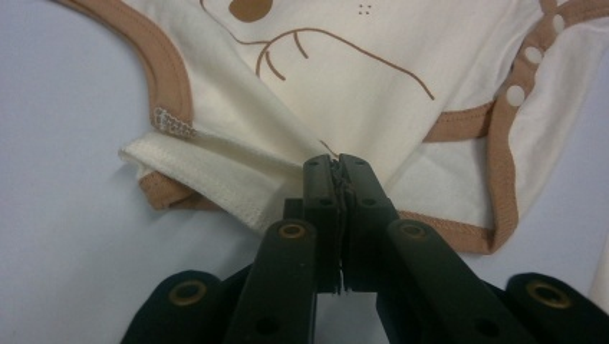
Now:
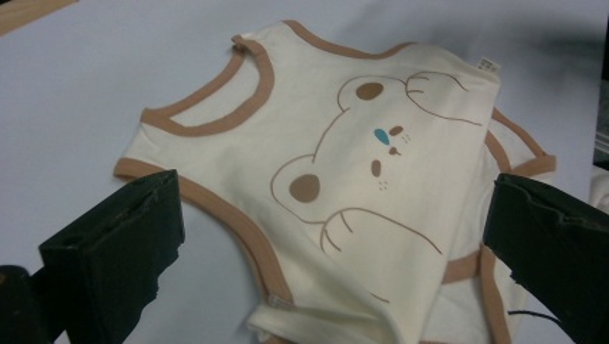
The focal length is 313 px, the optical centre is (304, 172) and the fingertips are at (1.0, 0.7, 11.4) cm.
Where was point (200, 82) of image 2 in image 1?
out of view
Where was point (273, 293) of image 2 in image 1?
[162, 106]
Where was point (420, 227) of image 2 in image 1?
[408, 63]
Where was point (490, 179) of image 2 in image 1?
[525, 18]
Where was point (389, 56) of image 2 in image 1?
out of view
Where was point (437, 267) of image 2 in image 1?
[424, 113]
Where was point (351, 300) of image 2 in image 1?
[286, 140]
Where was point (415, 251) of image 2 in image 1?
[395, 90]
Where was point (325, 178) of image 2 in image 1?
out of view
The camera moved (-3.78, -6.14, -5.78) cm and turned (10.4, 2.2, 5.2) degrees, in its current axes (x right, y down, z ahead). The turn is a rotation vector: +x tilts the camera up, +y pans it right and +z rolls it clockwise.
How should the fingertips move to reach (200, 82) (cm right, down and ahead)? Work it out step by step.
Match in image 1: out of view, so can't triangulate
Depth by eye ~ 26.8 cm
Right of the camera = (x - centre x) * depth / focal length = (200 - 304) * 26.8 / 313 = -8.9 cm
Down from the camera = (y - centre y) * depth / focal length = (82 - 172) * 26.8 / 313 = -7.7 cm
From the fingertips = (right, down, depth) - fingertips = (-8.9, -7.7, 26.8) - (1.0, 0.7, 11.4) = (-9.9, -8.4, 15.4) cm
Between the fingers? no
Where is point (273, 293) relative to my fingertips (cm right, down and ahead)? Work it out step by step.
Match in image 1: (162, 106)
Lens distortion: small
Corrected for the turn = (162, 106) rotated by (-10.4, -2.2, -5.2) degrees = (147, 177)
Parallax in x = 147 - 273 = -126 px
Pixels from centre = 147 - 304 = -157 px
Depth = (focal length * move right - pixels from centre * move ahead) / parallax = (313 * (-3.78) - (-157) * (-5.78)) / (-126) = (-1183.14 - 907.46) / (-126) = -2090.6 / (-126) = 16.6 cm
Right of the camera = (x - centre x) * depth / focal length = (273 - 304) * 16.6 / 313 = -1.6 cm
Down from the camera = (y - centre y) * depth / focal length = (293 - 172) * 16.6 / 313 = 6.4 cm
From the fingertips = (right, down, depth) - fingertips = (-1.6, 6.4, 16.6) - (1.0, 0.7, 11.4) = (-2.6, 5.7, 5.2) cm
Between the fingers? no
